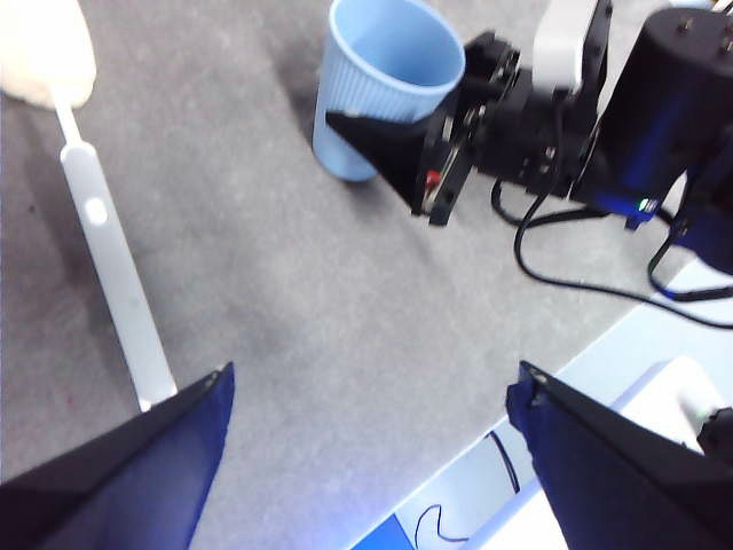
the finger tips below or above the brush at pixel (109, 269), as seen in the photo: below
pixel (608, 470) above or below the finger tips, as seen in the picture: below
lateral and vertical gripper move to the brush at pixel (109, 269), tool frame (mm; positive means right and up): [-151, -29]
